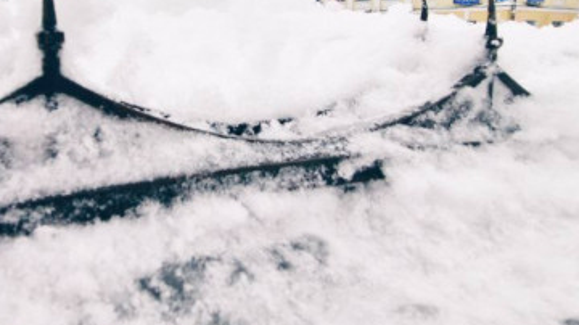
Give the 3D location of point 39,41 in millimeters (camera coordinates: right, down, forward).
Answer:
(-543, -266, 1145)

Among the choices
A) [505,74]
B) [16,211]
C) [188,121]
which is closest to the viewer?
[16,211]

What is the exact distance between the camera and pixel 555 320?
1.31 metres

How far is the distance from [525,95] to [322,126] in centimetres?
93

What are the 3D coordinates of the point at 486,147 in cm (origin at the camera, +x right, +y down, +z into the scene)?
(62, -5, 202)

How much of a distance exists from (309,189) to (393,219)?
0.77 feet

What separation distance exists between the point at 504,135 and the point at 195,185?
3.92ft

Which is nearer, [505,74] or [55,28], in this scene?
[55,28]

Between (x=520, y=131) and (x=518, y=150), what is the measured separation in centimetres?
11

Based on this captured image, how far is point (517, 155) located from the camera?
206 centimetres

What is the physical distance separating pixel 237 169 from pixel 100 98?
1.30 feet

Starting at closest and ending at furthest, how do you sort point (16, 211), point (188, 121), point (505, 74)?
1. point (16, 211)
2. point (188, 121)
3. point (505, 74)

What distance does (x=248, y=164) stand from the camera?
1462 millimetres

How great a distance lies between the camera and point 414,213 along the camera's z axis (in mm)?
1651

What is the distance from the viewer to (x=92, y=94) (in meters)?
1.23

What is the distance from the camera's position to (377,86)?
6.05ft

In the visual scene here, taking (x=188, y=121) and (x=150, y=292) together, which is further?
(x=188, y=121)

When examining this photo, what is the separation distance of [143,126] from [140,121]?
0.06ft

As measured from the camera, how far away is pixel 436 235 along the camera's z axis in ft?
5.24

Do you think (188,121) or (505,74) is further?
(505,74)

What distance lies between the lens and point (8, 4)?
1.22m

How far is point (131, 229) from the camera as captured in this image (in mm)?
1263

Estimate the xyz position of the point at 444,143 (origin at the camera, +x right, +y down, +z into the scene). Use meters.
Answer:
(0.47, -0.06, 1.92)
